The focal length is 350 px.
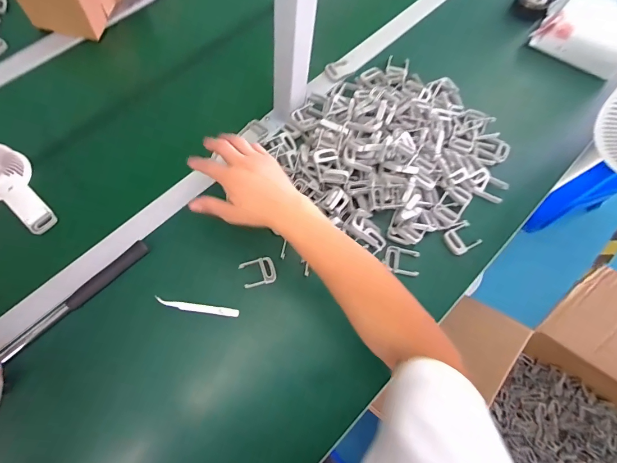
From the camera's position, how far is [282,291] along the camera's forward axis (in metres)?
0.60

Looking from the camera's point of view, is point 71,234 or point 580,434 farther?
point 580,434

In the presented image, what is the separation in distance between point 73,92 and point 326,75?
52.4 cm

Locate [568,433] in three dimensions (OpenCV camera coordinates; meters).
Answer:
(0.758, 0.596, 1.118)

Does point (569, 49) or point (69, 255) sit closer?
point (69, 255)

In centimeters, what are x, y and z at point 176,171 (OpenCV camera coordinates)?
(-25.8, -11.7, 65.3)

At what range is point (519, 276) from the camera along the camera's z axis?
1.73 meters

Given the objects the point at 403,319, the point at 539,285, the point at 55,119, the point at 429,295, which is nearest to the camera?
the point at 403,319

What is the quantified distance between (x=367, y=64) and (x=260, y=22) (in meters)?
0.21

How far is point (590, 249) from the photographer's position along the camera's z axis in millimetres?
1573

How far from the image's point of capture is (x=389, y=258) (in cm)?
54.7

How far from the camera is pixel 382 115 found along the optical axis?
0.59m

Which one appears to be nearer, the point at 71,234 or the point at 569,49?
the point at 71,234

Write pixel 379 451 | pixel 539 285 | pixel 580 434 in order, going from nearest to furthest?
pixel 379 451
pixel 580 434
pixel 539 285

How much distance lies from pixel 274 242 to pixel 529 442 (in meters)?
1.03

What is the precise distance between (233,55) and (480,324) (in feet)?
2.81

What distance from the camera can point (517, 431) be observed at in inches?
42.74

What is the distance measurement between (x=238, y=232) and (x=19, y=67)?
556 millimetres

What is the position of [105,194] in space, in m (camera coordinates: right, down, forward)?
(-0.364, -0.066, 0.586)

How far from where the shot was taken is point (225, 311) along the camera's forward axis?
485mm

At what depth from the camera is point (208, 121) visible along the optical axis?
2.188 ft

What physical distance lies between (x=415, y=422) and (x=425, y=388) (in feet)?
0.10

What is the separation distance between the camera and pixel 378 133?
574 millimetres
